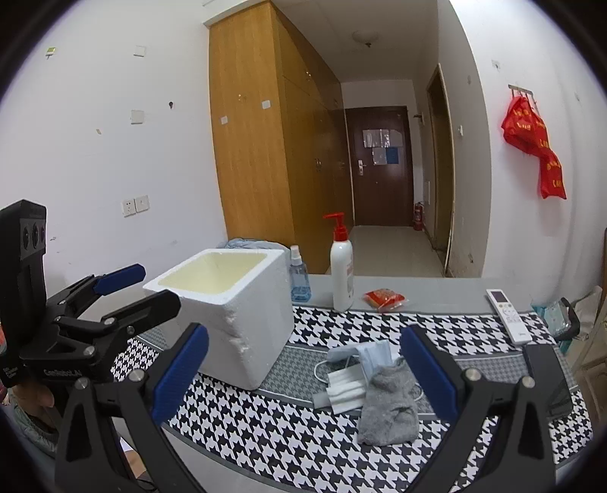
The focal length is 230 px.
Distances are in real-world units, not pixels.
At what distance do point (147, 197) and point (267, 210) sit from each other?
831 mm

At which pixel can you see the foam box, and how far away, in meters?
(243, 315), 0.271 meters

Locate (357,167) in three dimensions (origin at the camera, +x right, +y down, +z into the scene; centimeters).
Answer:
(89.8, -150.6, 359.0)

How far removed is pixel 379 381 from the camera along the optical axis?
24.7 centimetres

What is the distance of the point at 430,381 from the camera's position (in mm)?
73

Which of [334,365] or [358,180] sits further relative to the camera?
[358,180]

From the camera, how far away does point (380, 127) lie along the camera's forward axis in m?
3.188

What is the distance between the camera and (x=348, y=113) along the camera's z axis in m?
3.274

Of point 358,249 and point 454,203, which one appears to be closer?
point 454,203

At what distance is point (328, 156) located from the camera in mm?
2376

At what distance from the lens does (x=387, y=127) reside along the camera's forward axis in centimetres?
315.4

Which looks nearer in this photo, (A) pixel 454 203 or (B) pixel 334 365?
(B) pixel 334 365

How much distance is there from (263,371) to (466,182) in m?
1.789

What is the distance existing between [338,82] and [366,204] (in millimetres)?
2176

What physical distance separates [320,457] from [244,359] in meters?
0.158

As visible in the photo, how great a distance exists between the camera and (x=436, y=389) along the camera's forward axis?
6.8 cm

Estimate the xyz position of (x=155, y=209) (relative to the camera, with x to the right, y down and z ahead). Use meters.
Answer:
(-0.869, -0.282, 1.141)

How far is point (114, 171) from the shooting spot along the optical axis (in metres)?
0.841
